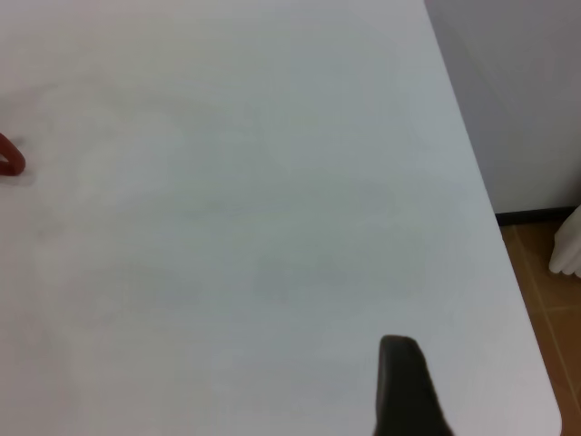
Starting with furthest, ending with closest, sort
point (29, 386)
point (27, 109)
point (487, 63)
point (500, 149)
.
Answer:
point (500, 149), point (487, 63), point (27, 109), point (29, 386)

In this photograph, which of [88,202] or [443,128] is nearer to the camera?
[88,202]

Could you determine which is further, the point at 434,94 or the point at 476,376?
the point at 434,94

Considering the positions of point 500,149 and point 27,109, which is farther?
point 500,149

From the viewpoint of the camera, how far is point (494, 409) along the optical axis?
18.33 inches

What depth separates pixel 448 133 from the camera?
61.1 cm

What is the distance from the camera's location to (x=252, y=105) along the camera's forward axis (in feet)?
2.03

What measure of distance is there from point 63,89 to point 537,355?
551 mm

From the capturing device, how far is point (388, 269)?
525 mm

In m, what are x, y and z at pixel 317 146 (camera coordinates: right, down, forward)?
(0.034, -0.082, 0.594)

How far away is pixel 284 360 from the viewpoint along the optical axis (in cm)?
47.7

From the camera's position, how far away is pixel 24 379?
0.46 metres

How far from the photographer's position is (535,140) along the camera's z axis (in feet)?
4.20

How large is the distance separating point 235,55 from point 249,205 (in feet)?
0.68

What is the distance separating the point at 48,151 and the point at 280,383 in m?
0.34

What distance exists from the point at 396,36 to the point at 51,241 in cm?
46.1

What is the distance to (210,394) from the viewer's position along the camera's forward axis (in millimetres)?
460

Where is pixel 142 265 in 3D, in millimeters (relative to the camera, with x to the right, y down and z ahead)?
(-133, 40, 515)

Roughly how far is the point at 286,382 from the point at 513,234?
4.903 ft

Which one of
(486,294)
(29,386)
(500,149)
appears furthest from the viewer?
(500,149)

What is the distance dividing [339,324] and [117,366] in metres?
0.19

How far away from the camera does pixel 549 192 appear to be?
1.52m

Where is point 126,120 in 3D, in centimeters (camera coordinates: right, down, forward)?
(-17.1, -11.0, 59.8)
